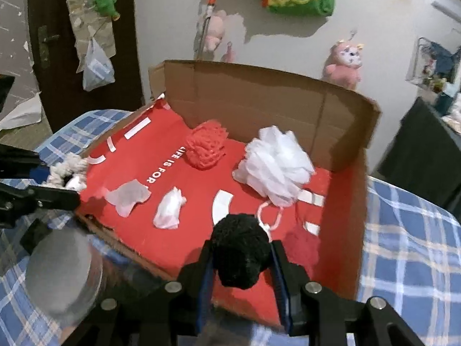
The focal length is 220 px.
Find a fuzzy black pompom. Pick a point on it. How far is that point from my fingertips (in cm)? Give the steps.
Where the fingertips would meet: at (243, 251), depth ≈ 12.9 cm
Fuzzy black pompom: at (241, 250), depth ≈ 9.8 cm
Ahead = object depth - fingertip depth = 9.8 - 12.9 = -3.1 cm
Right of the fingertips ≈ -0.1 cm
Down from the fingertips ≈ -0.9 cm
Total distance = sqrt(ahead^2 + right^2 + down^2) = sqrt((-3.1)^2 + (-0.1)^2 + (-0.9)^2) = 3.2 cm
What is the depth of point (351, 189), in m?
0.260
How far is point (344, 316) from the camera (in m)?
0.061
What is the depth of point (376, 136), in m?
1.058
